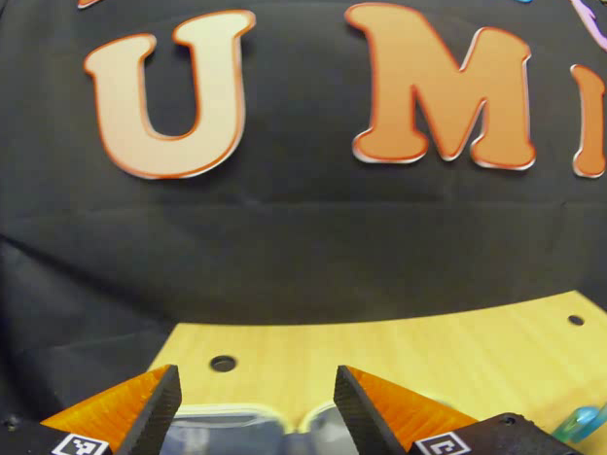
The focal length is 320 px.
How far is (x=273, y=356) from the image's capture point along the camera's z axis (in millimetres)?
531

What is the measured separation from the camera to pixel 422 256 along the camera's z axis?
1.926 ft

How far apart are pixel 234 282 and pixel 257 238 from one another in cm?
11.9

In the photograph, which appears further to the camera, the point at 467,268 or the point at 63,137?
the point at 467,268

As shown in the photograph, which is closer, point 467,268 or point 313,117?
point 313,117

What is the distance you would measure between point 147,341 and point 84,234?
0.327 meters

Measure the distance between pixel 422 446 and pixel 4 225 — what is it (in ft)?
2.912

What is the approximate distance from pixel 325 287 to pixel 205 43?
0.553 m

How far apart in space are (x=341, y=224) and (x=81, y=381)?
752mm

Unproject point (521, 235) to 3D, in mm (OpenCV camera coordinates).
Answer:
(477, 14, 554)

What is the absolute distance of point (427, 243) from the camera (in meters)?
0.574

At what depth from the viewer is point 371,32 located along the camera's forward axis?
0.403 metres

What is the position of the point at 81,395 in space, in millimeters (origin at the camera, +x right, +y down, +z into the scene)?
(-544, 489, 528)

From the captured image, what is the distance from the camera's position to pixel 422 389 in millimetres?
428

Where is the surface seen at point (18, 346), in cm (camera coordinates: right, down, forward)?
(-66.2, 32.4, 45.2)

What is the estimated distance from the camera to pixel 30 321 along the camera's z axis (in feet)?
1.601

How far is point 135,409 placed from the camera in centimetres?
8.5

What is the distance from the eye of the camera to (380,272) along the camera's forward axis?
60.2cm

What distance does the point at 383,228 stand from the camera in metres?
0.560

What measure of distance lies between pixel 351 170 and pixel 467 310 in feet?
1.579
